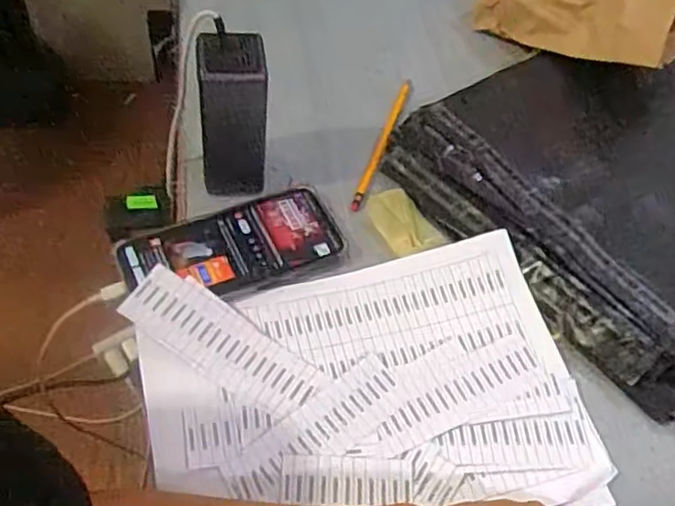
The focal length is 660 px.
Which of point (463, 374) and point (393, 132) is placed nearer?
point (463, 374)

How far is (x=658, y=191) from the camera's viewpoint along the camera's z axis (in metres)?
0.585

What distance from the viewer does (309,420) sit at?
1.506 ft

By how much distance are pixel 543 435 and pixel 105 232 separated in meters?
0.408

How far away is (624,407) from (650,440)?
1.12 inches

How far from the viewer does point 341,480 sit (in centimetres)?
44.1

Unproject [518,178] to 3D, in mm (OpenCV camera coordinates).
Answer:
(158, -65, 576)

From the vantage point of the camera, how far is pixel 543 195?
566 millimetres

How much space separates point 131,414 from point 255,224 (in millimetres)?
176

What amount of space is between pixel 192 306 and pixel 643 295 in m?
0.342

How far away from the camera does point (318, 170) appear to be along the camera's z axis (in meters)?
0.602

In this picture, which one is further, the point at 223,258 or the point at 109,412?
the point at 223,258

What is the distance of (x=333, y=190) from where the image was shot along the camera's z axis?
0.585 m

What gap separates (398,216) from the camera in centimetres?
57.1

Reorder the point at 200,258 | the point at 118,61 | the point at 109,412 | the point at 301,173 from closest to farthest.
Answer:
1. the point at 109,412
2. the point at 200,258
3. the point at 301,173
4. the point at 118,61

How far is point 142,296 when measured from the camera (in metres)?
0.487

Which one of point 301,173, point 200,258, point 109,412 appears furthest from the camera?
point 301,173

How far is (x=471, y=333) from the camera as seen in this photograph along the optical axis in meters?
0.515

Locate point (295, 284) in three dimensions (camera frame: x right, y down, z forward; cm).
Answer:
(-3.3, 2.5, 52.7)

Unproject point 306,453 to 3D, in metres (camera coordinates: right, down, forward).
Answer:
(-0.021, 0.134, 0.444)

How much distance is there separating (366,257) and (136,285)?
0.182 meters

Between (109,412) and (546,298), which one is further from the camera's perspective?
(546,298)

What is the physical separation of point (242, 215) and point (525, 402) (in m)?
0.269
